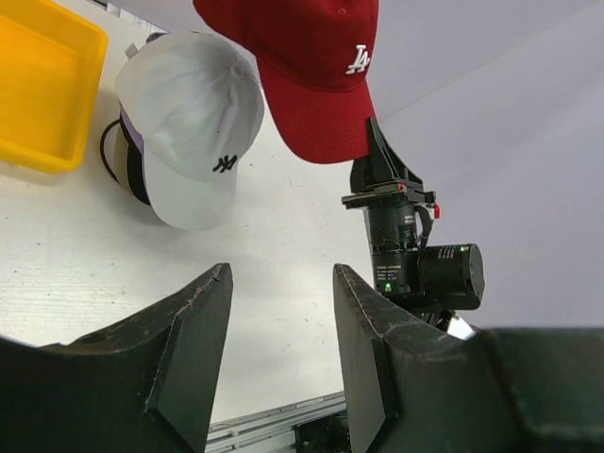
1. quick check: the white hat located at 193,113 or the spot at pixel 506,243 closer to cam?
the white hat located at 193,113
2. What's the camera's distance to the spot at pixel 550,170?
773 millimetres
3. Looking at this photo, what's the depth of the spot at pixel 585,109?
744 millimetres
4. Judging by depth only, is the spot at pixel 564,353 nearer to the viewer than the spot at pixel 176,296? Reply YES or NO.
YES
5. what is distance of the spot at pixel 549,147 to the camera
779 millimetres
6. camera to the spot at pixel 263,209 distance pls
784 millimetres
